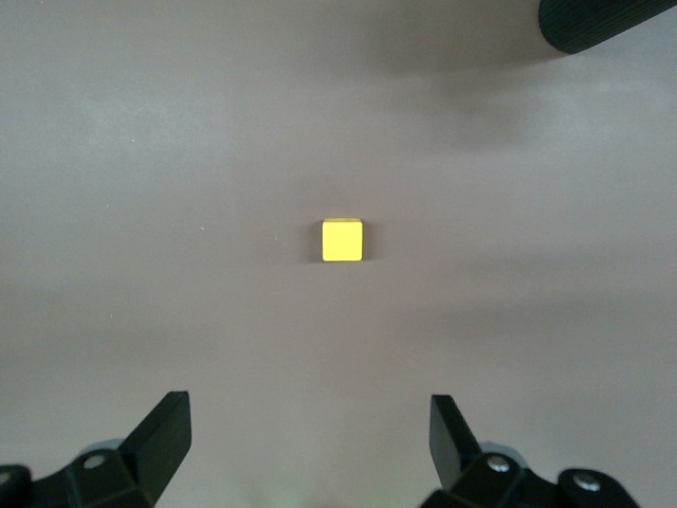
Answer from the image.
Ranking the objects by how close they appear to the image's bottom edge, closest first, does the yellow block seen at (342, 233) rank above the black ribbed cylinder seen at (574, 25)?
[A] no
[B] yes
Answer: B
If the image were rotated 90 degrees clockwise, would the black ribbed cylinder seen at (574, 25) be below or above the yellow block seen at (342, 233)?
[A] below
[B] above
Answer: A
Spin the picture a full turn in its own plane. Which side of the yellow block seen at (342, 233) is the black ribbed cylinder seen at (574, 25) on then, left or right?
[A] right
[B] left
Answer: A
